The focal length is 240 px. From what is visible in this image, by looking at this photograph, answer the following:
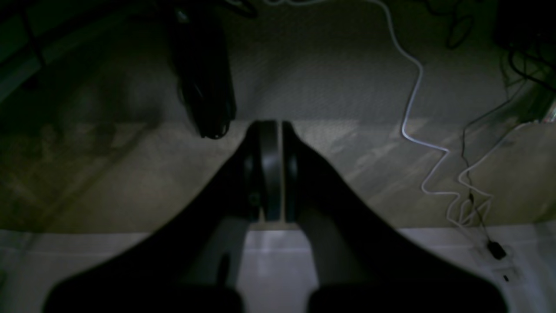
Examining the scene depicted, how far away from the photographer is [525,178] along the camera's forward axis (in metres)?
0.896

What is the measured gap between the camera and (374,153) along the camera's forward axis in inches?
30.01

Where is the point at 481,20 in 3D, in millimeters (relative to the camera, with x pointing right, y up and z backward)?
(442, 298, -512)

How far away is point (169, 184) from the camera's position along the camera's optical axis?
2.675ft

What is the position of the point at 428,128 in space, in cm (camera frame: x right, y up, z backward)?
(44.5, 8.4, -70.4)

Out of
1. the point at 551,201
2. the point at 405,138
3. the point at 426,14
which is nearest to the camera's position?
the point at 426,14

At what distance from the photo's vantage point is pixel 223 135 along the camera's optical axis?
649 millimetres

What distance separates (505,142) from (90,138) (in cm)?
127.5

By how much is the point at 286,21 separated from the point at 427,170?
69.0 centimetres

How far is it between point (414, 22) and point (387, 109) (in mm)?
216

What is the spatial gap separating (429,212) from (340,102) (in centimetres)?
72.2

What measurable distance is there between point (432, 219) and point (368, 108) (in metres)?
0.723

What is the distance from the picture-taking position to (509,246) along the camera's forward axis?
44.70 inches

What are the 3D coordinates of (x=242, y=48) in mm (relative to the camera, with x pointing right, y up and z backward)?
(-81, 238, -523)

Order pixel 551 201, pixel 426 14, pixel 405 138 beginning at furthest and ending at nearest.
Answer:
1. pixel 551 201
2. pixel 405 138
3. pixel 426 14

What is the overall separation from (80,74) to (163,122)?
20.5 centimetres

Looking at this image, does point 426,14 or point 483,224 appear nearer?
point 426,14

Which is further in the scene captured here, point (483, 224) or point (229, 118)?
point (483, 224)

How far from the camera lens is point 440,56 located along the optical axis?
1.837ft

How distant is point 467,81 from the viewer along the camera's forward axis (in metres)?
0.609

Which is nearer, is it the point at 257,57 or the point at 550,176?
the point at 257,57

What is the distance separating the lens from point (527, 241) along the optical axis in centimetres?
115.0

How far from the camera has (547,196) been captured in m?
0.987
